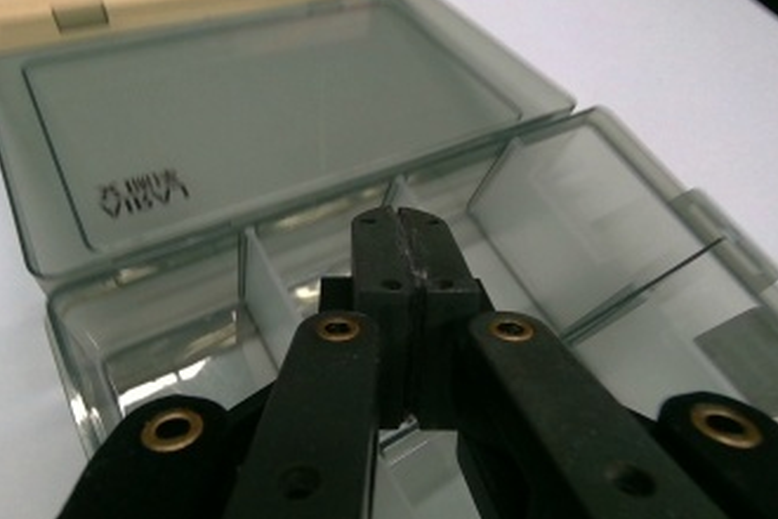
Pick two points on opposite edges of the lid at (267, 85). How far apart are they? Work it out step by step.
Physical size ~ 20.2 cm
Edge pixels: (1, 158), (474, 30)
Size in the image = sqrt((474 - 1)**2 + (158 - 30)**2) = 490 px
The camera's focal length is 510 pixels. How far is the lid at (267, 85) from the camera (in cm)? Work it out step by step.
Depth = focal length * physical size / size in the image = 510 * 20.2 / 490 = 21.0 cm
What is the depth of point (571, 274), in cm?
17.1
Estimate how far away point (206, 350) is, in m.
0.155
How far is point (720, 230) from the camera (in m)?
0.178
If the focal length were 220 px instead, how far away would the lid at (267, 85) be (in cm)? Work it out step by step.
Depth = focal length * physical size / size in the image = 220 * 20.2 / 490 = 9.1 cm
